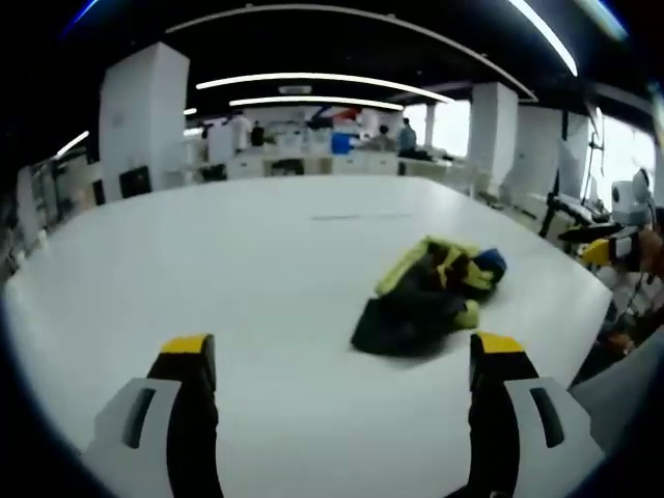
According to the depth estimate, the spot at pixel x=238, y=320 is 0.24 m from the camera.
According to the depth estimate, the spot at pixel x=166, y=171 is 1.92 m from the camera.
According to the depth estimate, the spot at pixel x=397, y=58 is 3.26 m from the camera.
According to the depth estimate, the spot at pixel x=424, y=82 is 4.13 m from the camera.
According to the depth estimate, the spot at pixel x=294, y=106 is 5.48 m from the camera.
